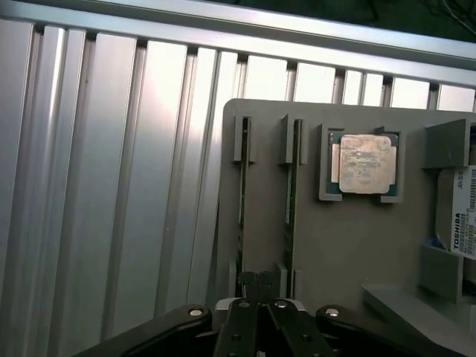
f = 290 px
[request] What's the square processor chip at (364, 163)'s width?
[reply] About 4.3 centimeters.
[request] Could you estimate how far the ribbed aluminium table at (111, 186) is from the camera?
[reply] About 22.7 centimeters.
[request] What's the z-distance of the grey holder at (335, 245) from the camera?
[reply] About 22.7 centimeters.
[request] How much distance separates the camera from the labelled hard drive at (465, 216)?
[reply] About 19.7 centimeters.
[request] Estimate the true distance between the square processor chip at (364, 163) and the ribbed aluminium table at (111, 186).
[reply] About 19.2 centimeters.
